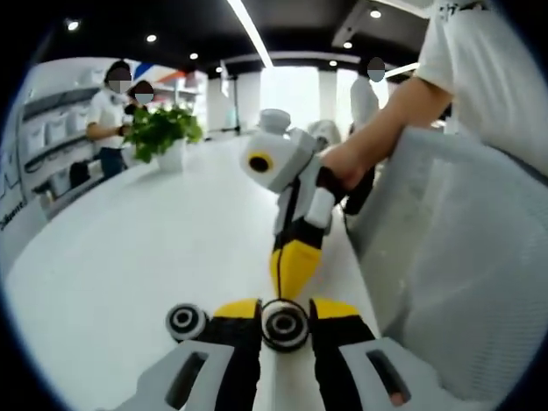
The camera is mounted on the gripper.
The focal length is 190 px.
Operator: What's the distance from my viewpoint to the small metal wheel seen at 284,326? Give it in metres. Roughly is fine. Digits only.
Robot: 0.13
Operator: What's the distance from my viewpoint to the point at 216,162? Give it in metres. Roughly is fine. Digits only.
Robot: 0.77
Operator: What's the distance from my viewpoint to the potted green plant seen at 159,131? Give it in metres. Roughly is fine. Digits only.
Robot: 0.59
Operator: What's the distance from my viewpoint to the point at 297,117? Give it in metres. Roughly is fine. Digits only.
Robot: 4.67
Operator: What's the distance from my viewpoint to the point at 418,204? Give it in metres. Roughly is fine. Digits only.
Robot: 0.17
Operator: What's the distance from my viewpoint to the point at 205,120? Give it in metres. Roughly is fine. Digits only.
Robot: 4.34
